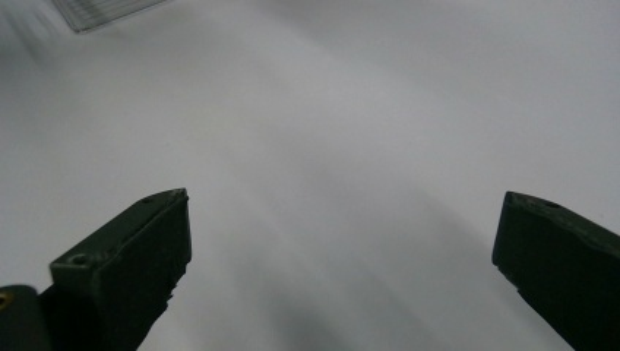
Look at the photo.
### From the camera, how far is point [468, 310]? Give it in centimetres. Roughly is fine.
I'd say 13 centimetres.

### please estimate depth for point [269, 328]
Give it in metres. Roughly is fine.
Point [269, 328] sits about 0.13 metres away.

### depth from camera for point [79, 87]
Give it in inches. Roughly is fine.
Around 9 inches.

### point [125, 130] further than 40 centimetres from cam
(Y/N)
N

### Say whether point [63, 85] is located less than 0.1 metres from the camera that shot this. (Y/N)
N

